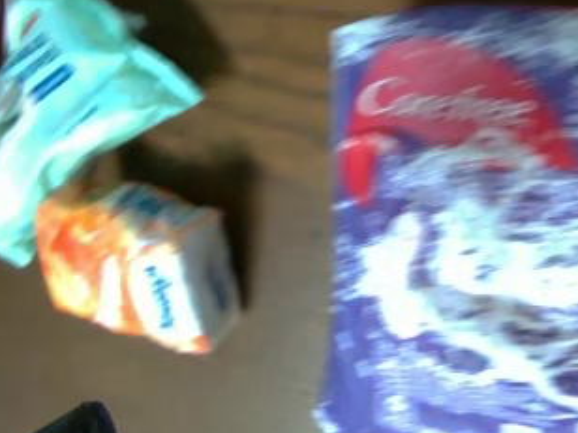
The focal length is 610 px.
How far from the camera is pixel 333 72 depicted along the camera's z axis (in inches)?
8.46

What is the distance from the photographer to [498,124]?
134 mm

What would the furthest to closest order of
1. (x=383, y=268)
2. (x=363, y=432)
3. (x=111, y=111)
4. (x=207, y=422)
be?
(x=207, y=422), (x=111, y=111), (x=363, y=432), (x=383, y=268)

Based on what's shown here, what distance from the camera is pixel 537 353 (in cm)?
13.7

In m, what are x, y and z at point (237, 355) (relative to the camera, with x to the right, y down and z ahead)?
(-0.020, 0.057, 0.256)

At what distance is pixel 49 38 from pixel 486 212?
0.166 metres

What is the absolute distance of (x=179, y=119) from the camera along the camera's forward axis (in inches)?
9.85

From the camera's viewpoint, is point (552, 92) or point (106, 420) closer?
point (106, 420)

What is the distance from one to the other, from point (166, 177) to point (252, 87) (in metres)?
0.055

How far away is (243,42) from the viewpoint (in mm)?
231

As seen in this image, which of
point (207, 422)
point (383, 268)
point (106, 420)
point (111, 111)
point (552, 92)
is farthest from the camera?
point (207, 422)

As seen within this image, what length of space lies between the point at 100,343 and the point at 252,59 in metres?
0.150

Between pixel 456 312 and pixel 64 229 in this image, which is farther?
pixel 64 229

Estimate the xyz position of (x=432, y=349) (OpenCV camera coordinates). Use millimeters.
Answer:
(36, 33, 148)

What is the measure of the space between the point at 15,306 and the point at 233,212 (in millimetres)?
136

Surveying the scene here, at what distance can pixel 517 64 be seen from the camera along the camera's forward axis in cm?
13.2

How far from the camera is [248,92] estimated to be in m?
0.233

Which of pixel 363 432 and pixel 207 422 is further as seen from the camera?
pixel 207 422

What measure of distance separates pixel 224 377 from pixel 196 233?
76mm

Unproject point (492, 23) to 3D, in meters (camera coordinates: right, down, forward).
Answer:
(0.047, -0.045, 0.136)

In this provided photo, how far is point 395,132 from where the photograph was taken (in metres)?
0.146

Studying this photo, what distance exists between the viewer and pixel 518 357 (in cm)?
13.8

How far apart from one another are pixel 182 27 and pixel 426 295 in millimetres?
153
